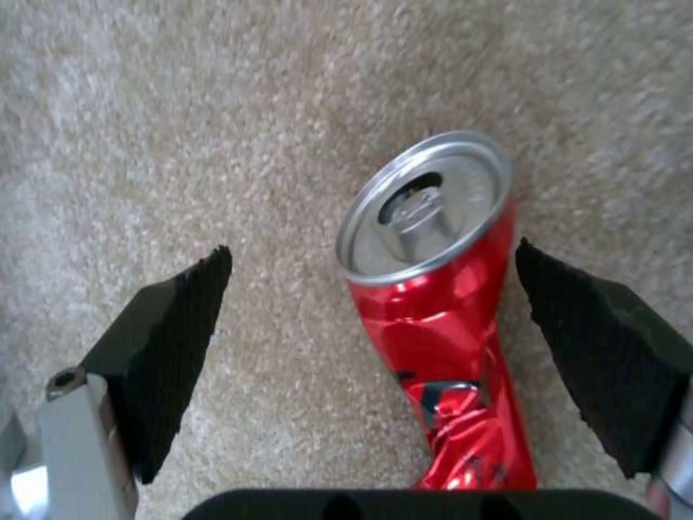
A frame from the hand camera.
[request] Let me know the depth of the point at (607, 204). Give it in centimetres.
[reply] 12.5 centimetres.
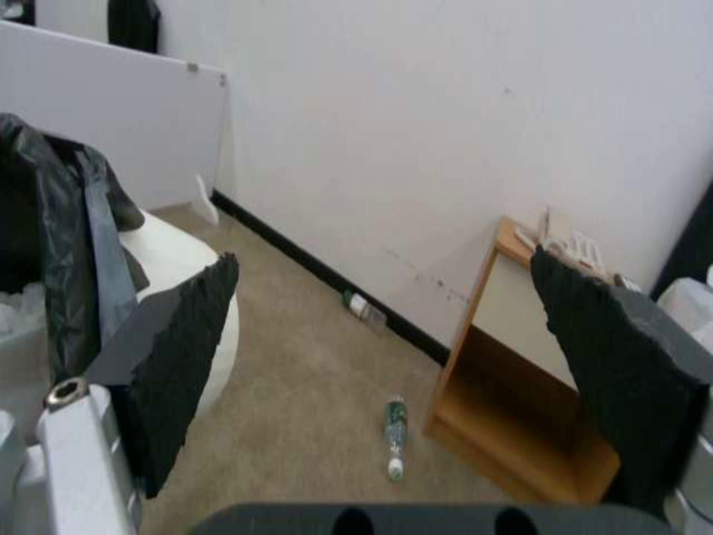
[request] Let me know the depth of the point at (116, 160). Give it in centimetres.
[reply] 110.0 centimetres.
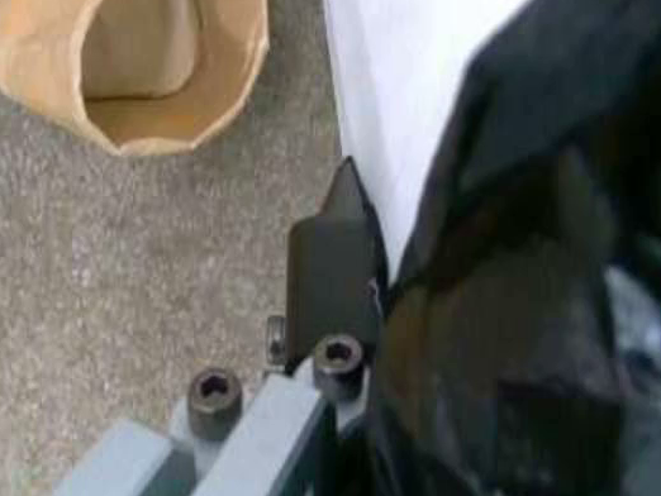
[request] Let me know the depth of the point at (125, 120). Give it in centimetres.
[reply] 22.4 centimetres.
